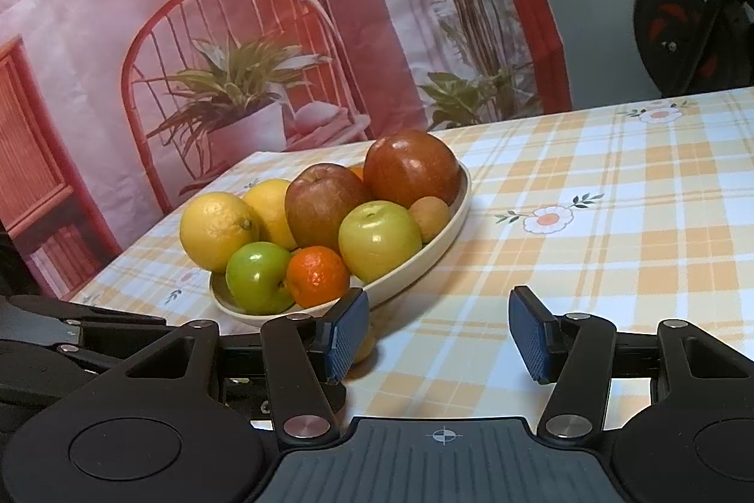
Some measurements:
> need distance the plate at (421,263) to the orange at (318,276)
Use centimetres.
5.6 cm
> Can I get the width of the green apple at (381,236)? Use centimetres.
4.4 cm
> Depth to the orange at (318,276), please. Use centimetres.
23.1 cm
